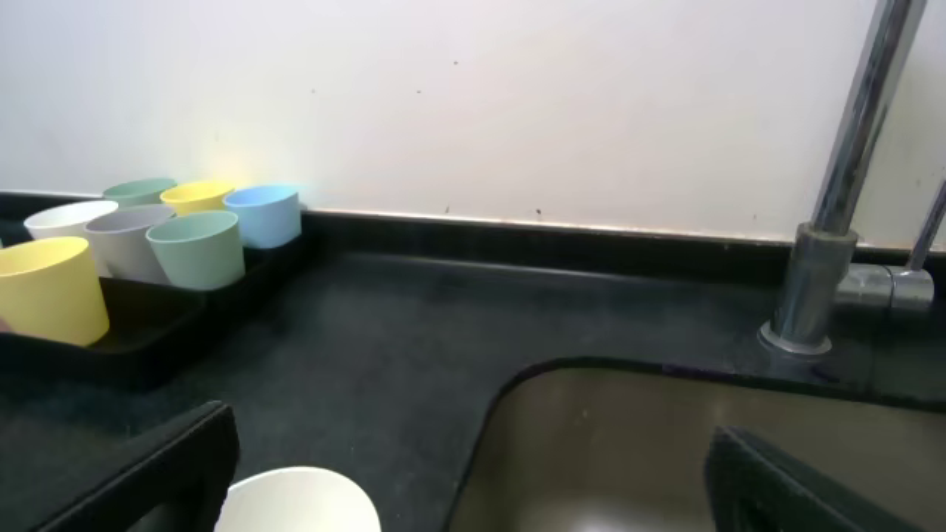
Mirror this picture across its vertical midline: is the faucet now right or left of centre?
left
For someone facing the lens head-on, which arm, left or right, would have to reach across their body to touch the faucet?
right
Suppose a depth sensor read the faucet as exactly as far away as the white cup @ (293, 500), and the reading for the white cup was accurate. Was the reading for the faucet too low or too high?
too low
Gripper yanks the white cup sideways, camera view: which way does it go, left or right?
right
By the rule that equal-sized things look smaller with distance, which of two equal-sized objects at these positions would seem smallest, the white cup or the faucet?
the faucet
